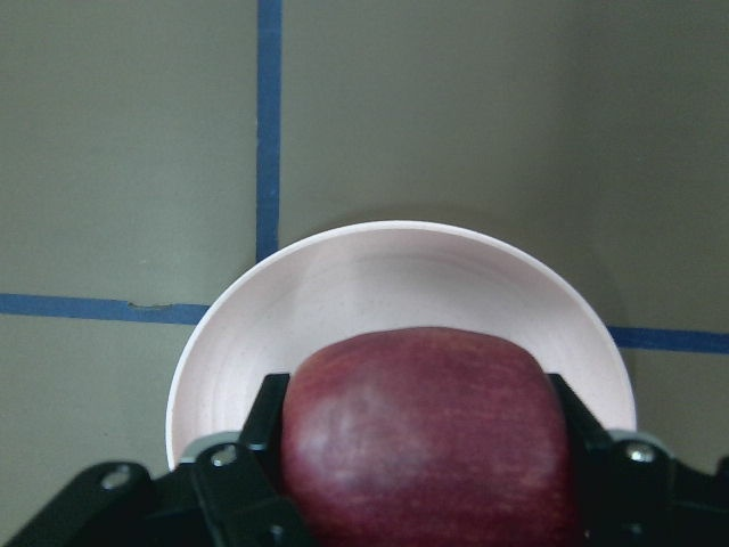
* **the surface at [78, 255] depth:** 0.24 m.
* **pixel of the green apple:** Not visible.
* **depth of the surface at [420, 382]:** 0.12 m.
* **the apple at [425, 433] observed depth:** 0.11 m.
